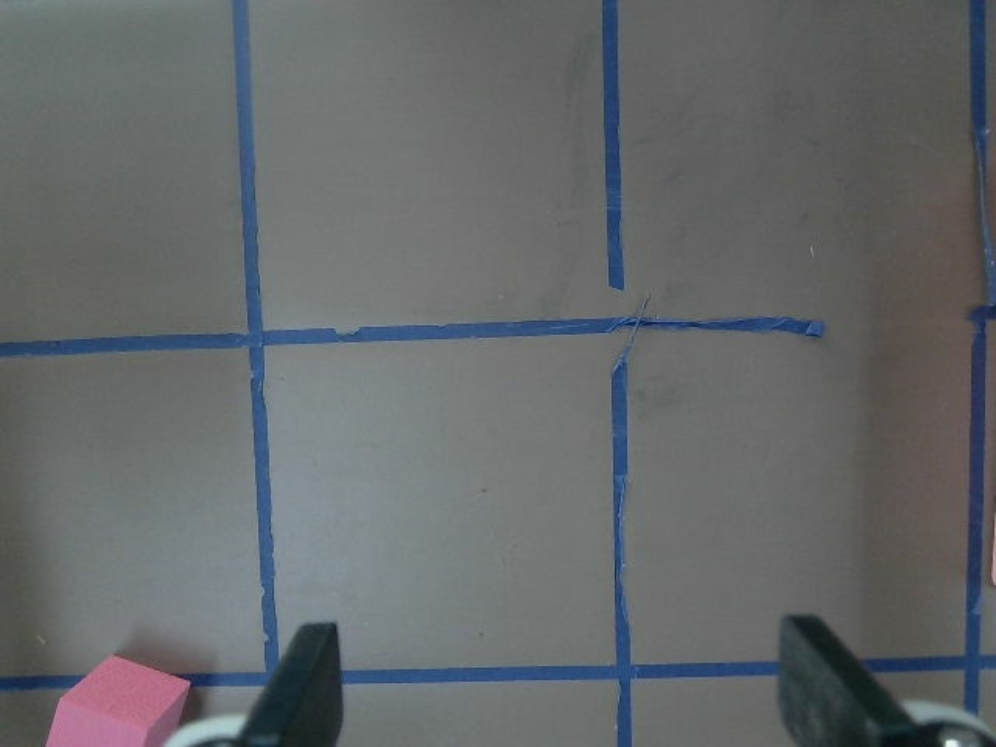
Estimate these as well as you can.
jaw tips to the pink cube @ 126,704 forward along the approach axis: 28 cm.
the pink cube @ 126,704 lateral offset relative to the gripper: 25 cm left.
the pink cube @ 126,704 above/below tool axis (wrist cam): 18 cm down.
